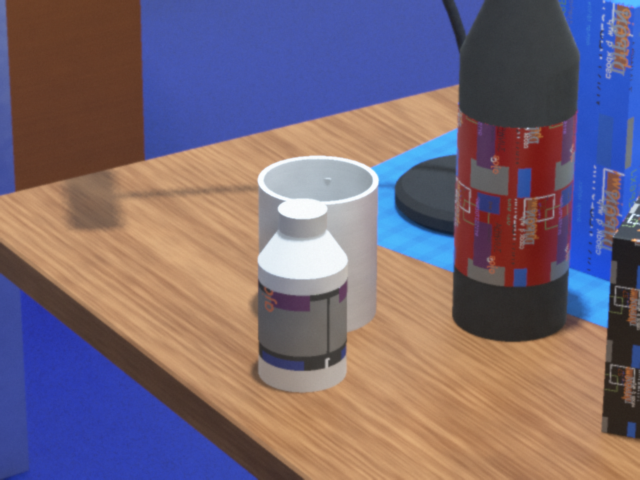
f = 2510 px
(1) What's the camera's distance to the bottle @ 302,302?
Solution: 5.1 ft
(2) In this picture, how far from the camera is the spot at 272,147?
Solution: 6.3 ft
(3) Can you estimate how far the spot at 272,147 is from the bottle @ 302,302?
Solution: 1.3 ft
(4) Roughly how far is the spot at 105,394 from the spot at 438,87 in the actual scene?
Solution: 4.2 ft
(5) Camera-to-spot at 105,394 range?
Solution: 11.5 ft
